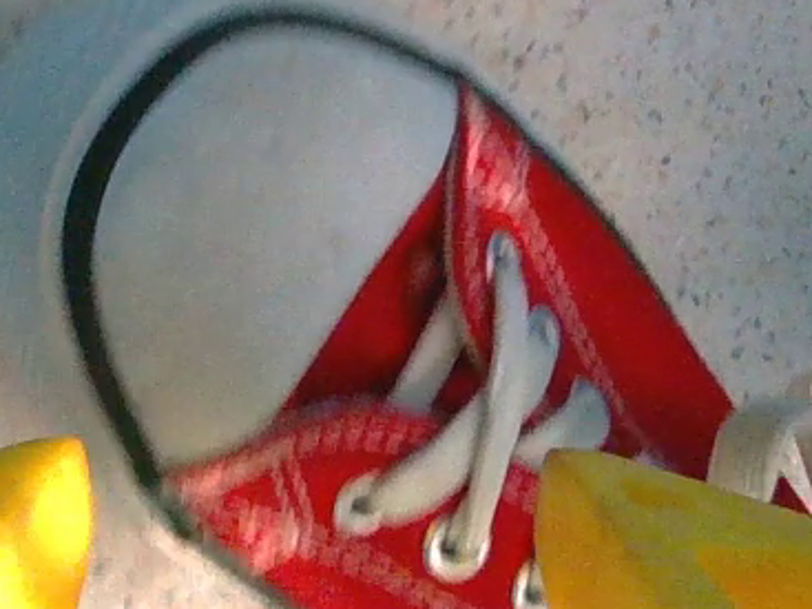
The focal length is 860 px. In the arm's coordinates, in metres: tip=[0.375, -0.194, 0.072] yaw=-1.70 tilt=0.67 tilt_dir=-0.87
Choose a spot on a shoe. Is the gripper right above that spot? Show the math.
Shoe: at (341, 300)
Where the gripper would land: (237, 441)
Gap right in the image ≈ 0.016 m
Gap up in the image ≈ 0.017 m
Image right, in the arm's axes = (cos(yaw), sin(yaw)) = (cos(-1.70), sin(-1.70)) = (-0.129, -0.992)
Image up, in the arm's axes = (-sin(yaw), cos(yaw)) = (0.992, -0.129)
Move = gap right × image right + gap up × image up = 0.016 × (-0.129, -0.992) + 0.017 × (0.992, -0.129) = (0.015, -0.018) m
Goal = tip + move = (0.375, -0.194) + (0.015, -0.018) = (0.390, -0.212) m
Length of the move = √(0.015² + (-0.018)²) = 0.023 m
Lined up (within 0.02 m)? 0.023 ≥ 0.02, so no
